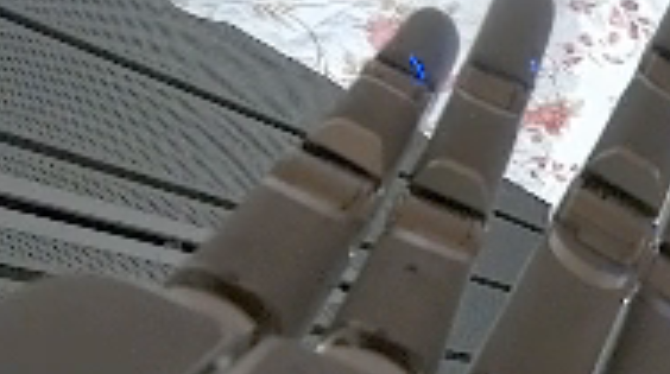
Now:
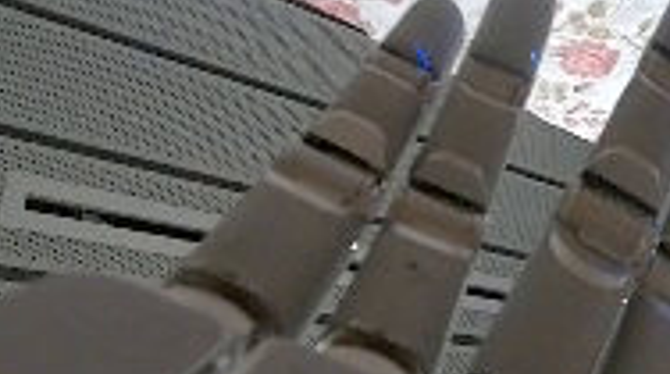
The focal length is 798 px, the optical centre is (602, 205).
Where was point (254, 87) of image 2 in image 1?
[31, 29]
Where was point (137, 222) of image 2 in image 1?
out of view
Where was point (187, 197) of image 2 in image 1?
out of view
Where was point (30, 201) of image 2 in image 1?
out of view
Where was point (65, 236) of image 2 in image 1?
out of view
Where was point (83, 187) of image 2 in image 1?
out of view
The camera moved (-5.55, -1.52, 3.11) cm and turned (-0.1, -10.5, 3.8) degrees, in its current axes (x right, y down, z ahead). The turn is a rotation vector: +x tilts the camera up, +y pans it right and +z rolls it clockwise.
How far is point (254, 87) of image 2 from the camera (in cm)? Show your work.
Match in image 1: (31, 29)
Lens distortion: small, but non-square pixels can throw off triangulation
Depth by eye ≈ 146.5 cm
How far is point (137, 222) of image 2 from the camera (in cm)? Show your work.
Match in image 1: out of view, so can't triangulate
Depth by eye ≈ 128.6 cm
